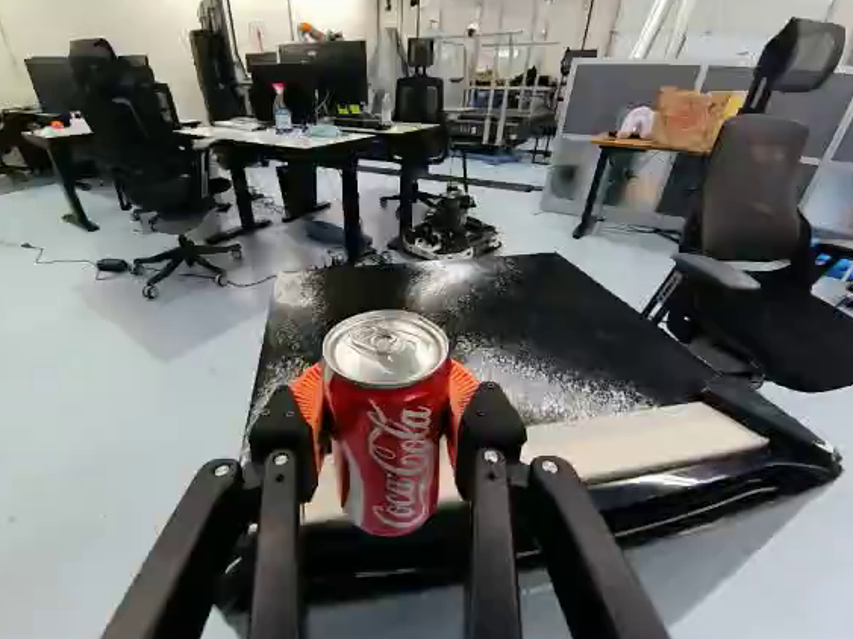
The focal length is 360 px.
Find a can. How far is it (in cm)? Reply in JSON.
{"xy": [384, 356], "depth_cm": 15.8}
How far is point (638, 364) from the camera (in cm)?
37.6
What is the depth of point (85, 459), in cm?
117.1
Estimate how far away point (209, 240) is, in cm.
275.9
